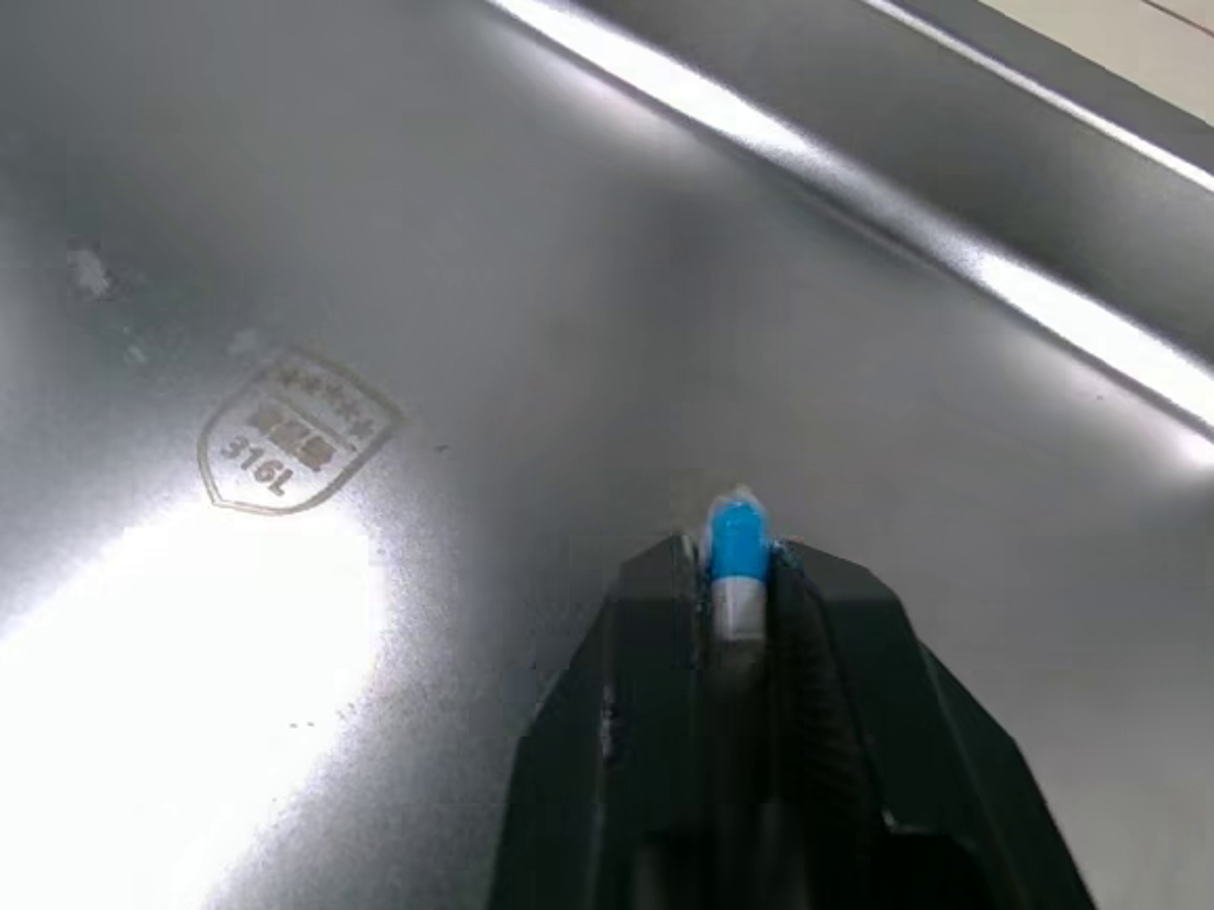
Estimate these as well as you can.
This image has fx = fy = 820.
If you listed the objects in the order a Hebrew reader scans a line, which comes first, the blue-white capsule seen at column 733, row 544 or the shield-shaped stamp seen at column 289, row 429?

the blue-white capsule

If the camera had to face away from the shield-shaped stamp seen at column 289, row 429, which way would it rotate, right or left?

right

